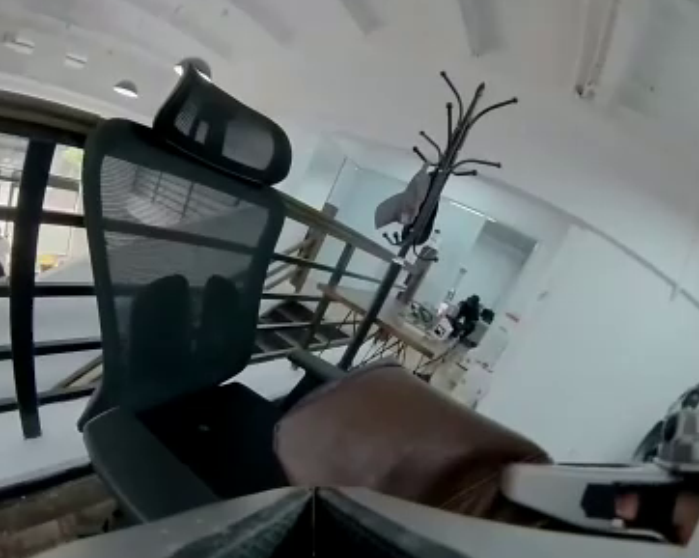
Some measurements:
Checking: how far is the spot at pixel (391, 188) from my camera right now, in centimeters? Roughly 451.2 cm from the viewpoint.
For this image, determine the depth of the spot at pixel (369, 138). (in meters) About 3.481 m from the camera.
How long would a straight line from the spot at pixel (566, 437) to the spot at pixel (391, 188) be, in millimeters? Best guess: 3889 mm.
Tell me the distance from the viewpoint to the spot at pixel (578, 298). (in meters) Maybe 2.504 m.
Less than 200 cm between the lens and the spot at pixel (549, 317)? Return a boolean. false
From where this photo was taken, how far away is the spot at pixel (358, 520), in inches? 2.7 in.
